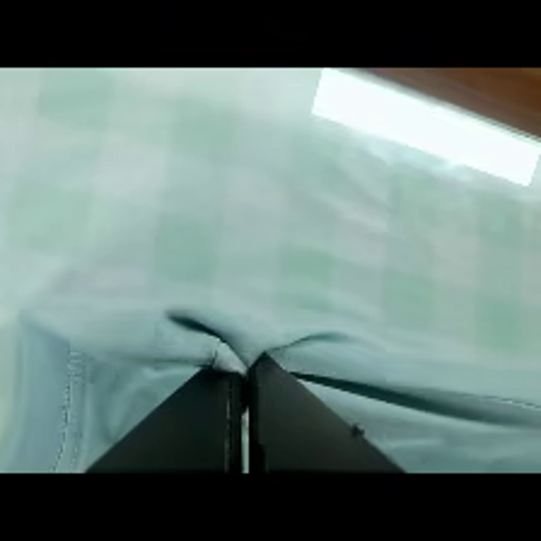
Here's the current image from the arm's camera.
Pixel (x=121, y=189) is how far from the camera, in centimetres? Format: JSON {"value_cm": 32.9}
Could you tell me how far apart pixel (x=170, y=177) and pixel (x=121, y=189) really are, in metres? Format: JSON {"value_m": 0.029}
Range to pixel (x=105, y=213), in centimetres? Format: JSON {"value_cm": 32.3}
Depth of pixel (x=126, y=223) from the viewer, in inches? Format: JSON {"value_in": 12.9}
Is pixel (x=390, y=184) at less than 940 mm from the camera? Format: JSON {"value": true}
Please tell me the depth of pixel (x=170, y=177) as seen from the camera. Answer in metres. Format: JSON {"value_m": 0.340}
